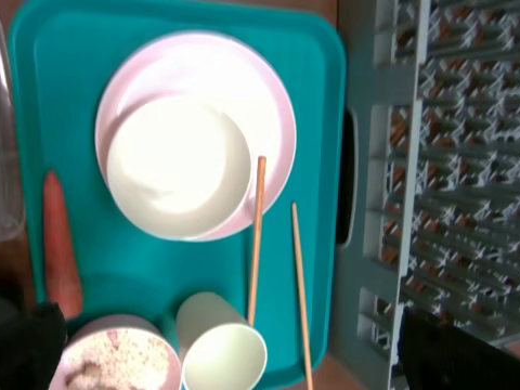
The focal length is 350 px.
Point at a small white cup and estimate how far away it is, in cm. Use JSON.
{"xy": [223, 351], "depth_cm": 33.8}
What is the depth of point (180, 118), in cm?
32.7
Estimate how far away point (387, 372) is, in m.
0.350
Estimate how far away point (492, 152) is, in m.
0.439
